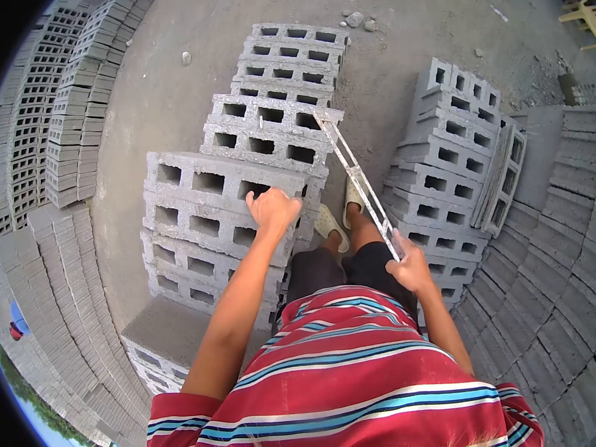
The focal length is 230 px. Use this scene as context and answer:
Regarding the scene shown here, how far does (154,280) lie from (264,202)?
45.0cm

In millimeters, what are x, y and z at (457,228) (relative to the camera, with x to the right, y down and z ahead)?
(561, 15, 669)

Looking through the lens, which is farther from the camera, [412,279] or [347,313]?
[412,279]

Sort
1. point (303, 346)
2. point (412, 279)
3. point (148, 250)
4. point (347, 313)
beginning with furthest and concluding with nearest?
point (148, 250) > point (412, 279) > point (347, 313) > point (303, 346)

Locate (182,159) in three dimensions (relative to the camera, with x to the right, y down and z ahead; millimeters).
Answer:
(-263, -142, 455)

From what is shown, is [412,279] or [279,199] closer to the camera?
[412,279]

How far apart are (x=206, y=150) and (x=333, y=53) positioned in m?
0.587

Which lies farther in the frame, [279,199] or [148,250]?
[148,250]

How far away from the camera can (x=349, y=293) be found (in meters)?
0.389

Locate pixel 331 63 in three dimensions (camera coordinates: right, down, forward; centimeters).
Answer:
(10.7, -60.7, 70.3)

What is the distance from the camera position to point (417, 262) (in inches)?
13.53

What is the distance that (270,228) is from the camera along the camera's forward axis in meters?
0.381

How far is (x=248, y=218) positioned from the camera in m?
0.475

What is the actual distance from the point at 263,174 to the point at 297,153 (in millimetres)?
414

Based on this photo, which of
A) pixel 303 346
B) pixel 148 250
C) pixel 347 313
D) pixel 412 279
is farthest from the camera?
pixel 148 250

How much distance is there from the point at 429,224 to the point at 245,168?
601 millimetres

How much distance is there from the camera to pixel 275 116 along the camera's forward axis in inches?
23.62

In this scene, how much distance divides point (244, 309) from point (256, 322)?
29.3 cm

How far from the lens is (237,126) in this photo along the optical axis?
62.1 centimetres

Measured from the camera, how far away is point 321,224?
112.2 cm

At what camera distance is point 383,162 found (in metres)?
1.045

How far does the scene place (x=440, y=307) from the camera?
312 mm

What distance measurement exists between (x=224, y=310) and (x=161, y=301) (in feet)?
1.437
